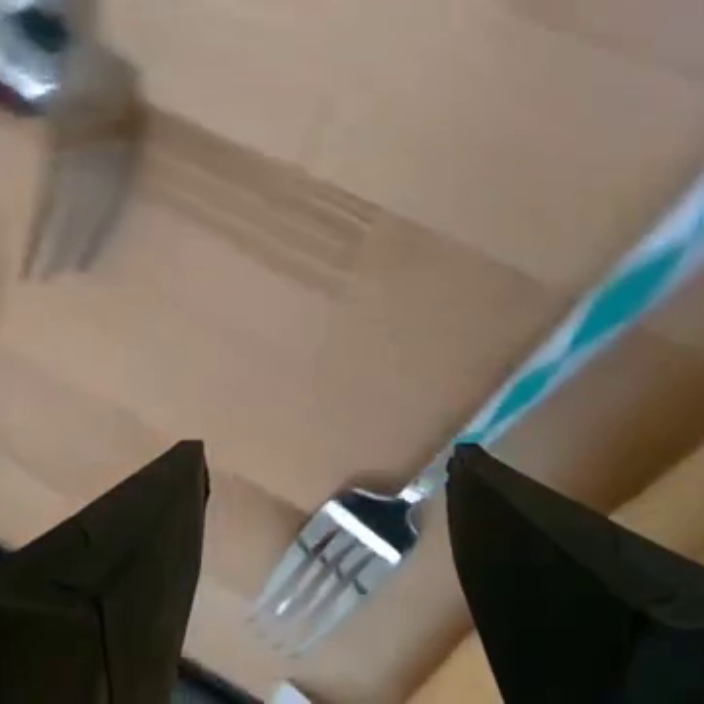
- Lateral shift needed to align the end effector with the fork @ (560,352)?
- right by 5.7 centimetres
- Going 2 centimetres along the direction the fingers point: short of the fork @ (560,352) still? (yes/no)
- yes
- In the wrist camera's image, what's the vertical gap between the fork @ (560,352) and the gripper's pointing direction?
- up by 0.5 centimetres
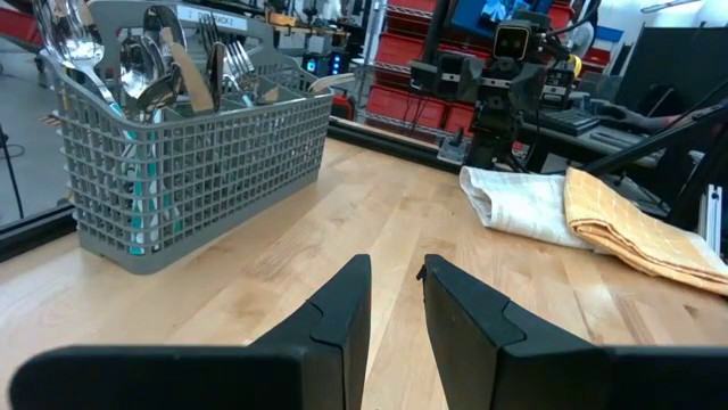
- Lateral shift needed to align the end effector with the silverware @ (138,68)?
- left by 19.9 centimetres
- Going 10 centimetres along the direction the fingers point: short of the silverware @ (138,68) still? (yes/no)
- yes
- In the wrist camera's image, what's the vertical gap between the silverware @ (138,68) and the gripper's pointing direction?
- up by 6.1 centimetres
